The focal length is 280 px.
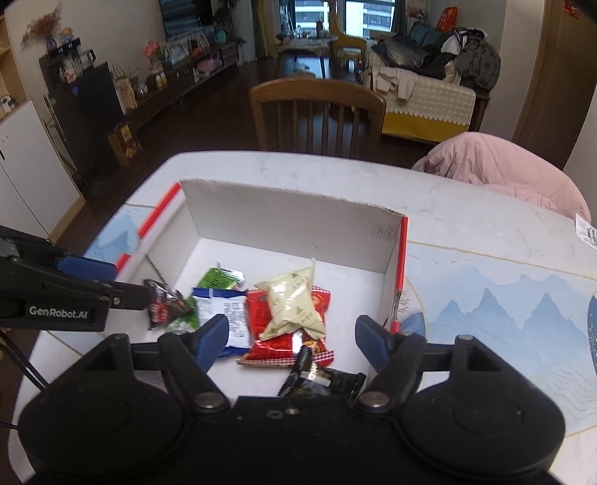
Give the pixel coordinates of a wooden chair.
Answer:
(318, 108)

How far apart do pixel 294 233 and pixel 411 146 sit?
6.133 feet

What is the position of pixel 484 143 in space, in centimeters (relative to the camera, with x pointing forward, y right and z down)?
(57.1, 47.8, -25.9)

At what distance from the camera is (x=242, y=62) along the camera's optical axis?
3.814 m

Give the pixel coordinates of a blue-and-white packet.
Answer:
(227,310)

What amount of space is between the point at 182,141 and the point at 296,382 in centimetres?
236.8

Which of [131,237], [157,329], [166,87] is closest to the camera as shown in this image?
[157,329]

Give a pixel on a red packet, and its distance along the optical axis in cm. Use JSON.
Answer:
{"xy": [276, 343], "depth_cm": 26.5}

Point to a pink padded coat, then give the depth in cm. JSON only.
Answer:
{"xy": [497, 164], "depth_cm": 56.0}

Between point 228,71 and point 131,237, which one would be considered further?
point 228,71

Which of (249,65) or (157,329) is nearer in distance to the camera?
(157,329)

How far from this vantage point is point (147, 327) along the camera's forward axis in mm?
301

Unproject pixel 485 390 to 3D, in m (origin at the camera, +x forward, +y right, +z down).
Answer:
(0.051, 0.047, 0.036)

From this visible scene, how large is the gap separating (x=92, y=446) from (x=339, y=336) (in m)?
0.295

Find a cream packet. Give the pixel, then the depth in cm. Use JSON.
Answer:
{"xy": [293, 303], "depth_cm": 25.4}

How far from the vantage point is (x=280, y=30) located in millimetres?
3652

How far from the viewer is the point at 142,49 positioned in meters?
2.108

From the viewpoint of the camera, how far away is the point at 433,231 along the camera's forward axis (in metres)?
0.400

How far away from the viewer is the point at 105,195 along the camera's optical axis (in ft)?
5.645

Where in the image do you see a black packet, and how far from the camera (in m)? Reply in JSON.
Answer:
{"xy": [321, 381], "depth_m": 0.235}

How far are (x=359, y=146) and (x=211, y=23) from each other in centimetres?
317.3

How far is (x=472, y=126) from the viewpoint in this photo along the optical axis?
1549 mm

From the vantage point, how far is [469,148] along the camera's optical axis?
0.596 metres
